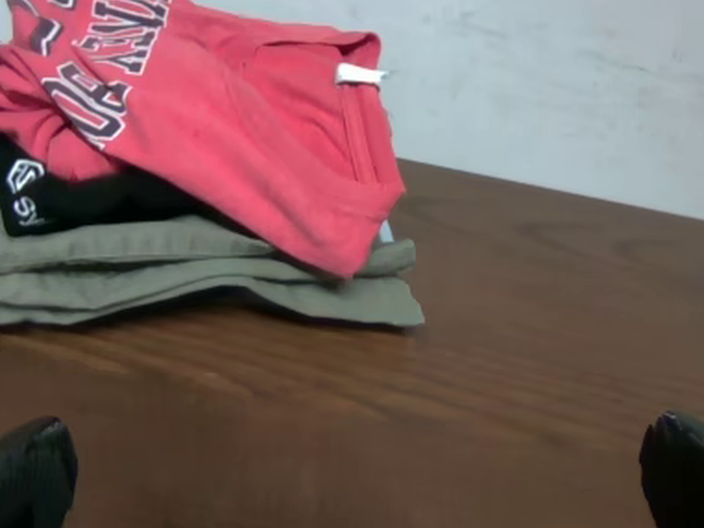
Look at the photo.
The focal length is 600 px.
**Question:** Fingertips: closer than 400 millimetres to the khaki garment @ (67, 277)?
**Answer:** Yes.

**Question:** how far left or right do the fingers have to go to be in line with the white tag @ (350, 74)
[millimeters] A rough figure will do.
**Answer:** Left 7 millimetres.

